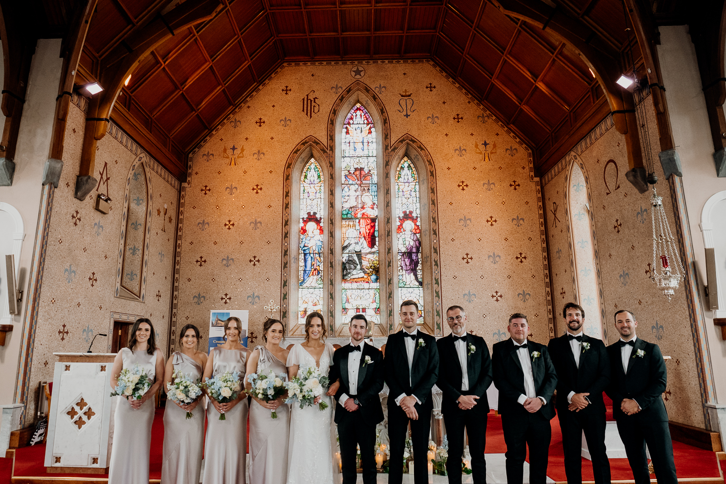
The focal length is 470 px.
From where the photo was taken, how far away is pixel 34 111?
20.6 feet

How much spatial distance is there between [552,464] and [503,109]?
7.08m

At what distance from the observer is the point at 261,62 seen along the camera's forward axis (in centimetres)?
974

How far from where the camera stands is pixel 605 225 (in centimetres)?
717

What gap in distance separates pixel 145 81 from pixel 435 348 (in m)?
6.82

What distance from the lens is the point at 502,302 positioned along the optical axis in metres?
8.89

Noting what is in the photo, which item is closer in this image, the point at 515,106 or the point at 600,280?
the point at 600,280

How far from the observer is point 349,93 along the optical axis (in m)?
10.0

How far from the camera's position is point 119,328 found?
768 cm

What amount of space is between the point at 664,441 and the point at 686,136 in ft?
14.0

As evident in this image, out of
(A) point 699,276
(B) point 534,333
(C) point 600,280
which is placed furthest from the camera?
(B) point 534,333

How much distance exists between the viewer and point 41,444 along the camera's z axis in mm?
5375

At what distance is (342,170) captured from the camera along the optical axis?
981 centimetres

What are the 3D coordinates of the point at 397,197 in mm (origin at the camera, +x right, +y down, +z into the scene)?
(719, -900, 9664)

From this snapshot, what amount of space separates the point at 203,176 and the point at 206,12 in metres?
3.48

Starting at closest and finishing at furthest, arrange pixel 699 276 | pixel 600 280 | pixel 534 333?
pixel 699 276 < pixel 600 280 < pixel 534 333

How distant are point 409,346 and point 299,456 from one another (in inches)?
43.9

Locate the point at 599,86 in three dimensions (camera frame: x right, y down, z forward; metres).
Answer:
(3.57, -2.34, 7.15)

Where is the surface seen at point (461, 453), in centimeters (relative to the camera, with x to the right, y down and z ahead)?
(70, 150, 327)

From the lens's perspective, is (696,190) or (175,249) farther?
(175,249)

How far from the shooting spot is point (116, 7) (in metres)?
6.70

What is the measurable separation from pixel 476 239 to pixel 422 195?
140 centimetres

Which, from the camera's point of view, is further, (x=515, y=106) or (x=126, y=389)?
(x=515, y=106)
